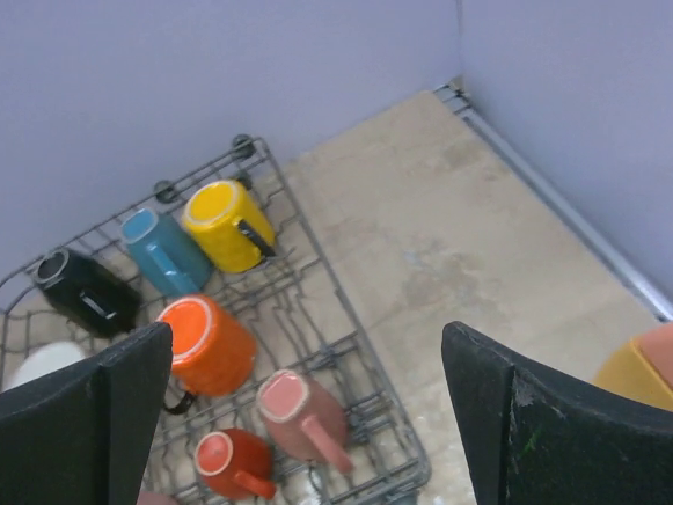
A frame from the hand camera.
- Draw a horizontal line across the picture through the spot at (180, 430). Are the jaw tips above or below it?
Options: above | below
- above
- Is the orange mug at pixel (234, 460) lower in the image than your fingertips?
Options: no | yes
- yes
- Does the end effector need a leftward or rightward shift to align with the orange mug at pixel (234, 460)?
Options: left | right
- left
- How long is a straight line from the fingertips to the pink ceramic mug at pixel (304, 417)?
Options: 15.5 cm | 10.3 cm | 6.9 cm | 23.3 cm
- 23.3 cm
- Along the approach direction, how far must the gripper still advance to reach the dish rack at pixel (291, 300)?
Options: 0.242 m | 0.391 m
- 0.242 m
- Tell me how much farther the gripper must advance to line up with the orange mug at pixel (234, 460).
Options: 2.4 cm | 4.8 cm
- 4.8 cm
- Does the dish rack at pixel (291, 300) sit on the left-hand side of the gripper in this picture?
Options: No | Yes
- Yes
